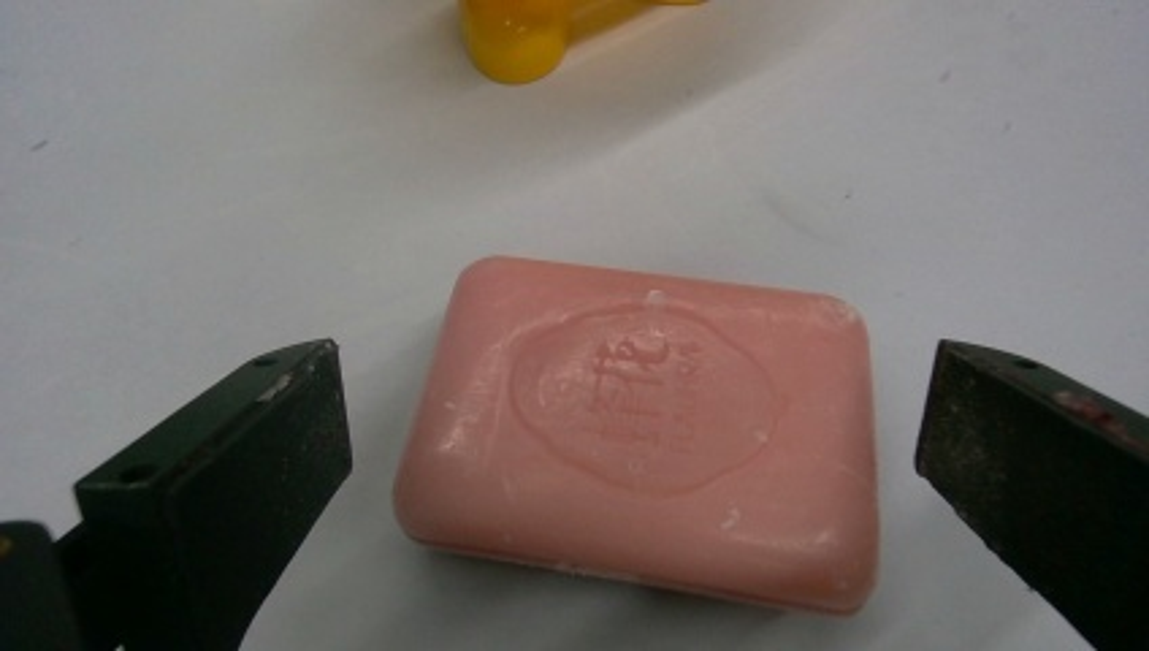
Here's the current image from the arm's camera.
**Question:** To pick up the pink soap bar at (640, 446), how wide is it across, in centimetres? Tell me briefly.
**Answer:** It measures about 5.2 centimeters.

